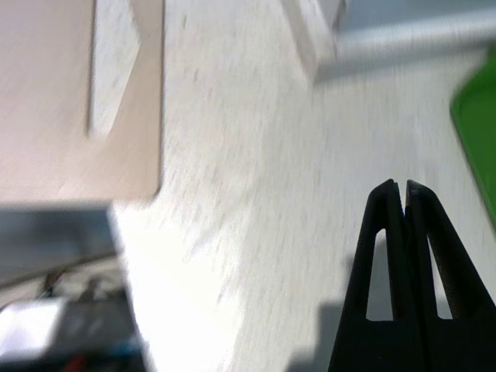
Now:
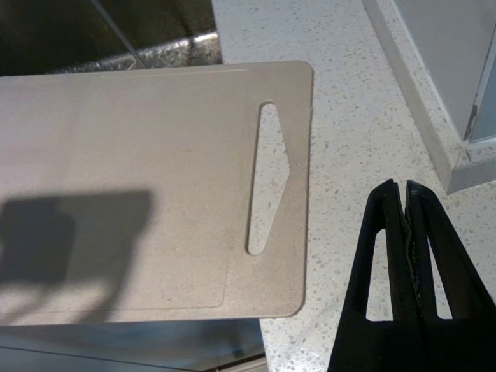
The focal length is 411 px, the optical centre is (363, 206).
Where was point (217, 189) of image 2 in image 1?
[44, 55]
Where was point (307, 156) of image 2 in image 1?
[160, 28]
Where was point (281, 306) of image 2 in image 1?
[135, 189]
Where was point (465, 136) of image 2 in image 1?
[333, 26]
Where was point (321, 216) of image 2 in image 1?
[178, 97]
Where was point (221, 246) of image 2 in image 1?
[55, 123]
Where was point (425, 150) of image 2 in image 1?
[293, 38]
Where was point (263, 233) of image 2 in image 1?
[110, 111]
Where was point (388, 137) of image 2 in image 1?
[254, 19]
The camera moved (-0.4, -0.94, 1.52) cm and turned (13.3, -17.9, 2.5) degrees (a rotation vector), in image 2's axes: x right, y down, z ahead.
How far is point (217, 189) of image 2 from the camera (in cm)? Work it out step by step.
Match in image 1: (44, 55)
Lens distortion: small
Without the rotation = (44, 55) rotated by (-13.3, 17.9, -2.5) degrees = (221, 181)
Shift in y = 181 - 189 = -8 px, too small to triangulate
Depth ≈ 37.1 cm
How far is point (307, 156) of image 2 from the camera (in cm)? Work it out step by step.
Match in image 1: (160, 28)
Lens distortion: small
Without the rotation = (160, 28) rotated by (-13.3, 17.9, -2.5) degrees = (306, 149)
Shift in y = 149 - 156 = -7 px, too small to triangulate
Depth ≈ 38.0 cm
